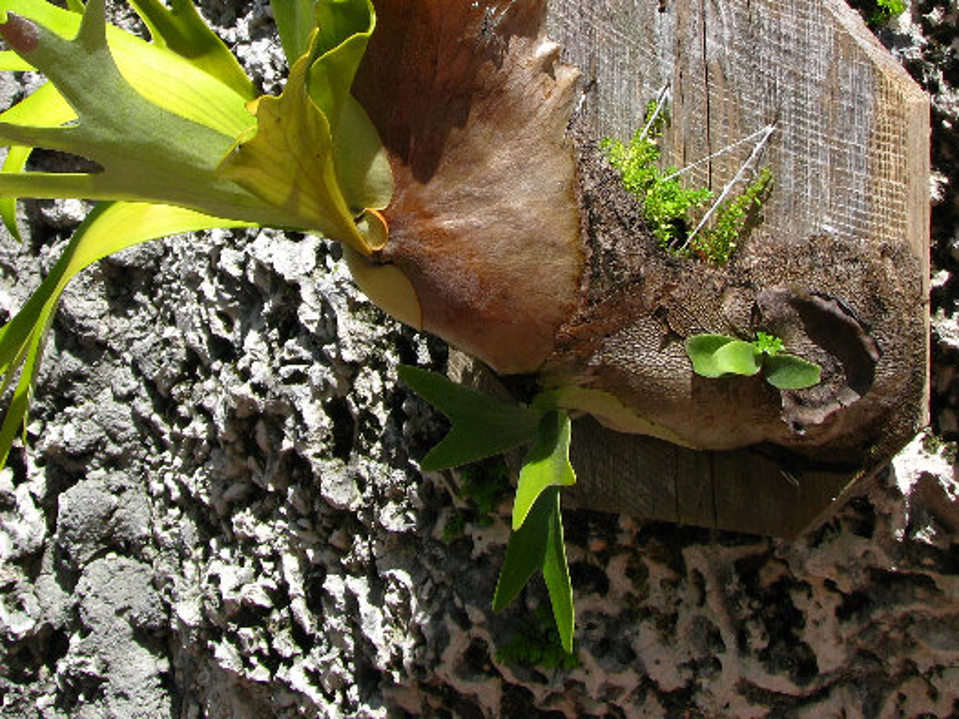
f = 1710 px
Question: I'd like to know the width of the green moss clump @ (680, 197).
Answer: 58mm

Question: Distance of the brown shield frond @ (469, 159) from the lens?
Answer: 721mm

Question: what is distance of the green moss clump @ (680, 197) to the camera
Answer: 777mm

Question: How distant is the weathered wood board @ (808, 159) from the green moss clump @ (680, 197)?
Answer: 61mm

